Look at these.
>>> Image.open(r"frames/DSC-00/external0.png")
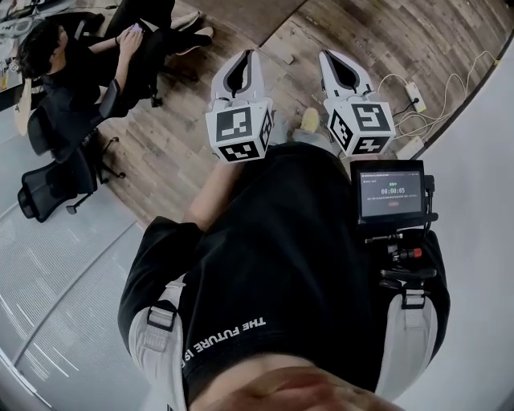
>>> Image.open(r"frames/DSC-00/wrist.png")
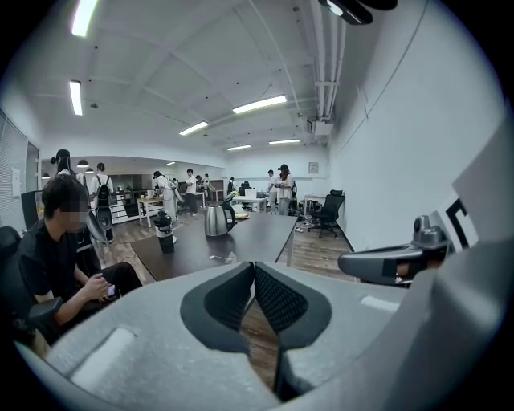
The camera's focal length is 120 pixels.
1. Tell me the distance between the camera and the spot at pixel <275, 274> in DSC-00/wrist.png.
3.1 in.
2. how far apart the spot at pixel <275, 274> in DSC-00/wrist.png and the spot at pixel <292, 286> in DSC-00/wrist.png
0.7 in.
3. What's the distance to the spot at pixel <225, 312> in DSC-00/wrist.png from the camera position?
2.6 in.
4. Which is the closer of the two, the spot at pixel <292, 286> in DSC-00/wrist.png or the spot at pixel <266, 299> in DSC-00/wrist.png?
The spot at pixel <292, 286> in DSC-00/wrist.png.
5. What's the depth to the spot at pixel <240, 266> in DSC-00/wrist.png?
3.8 in.
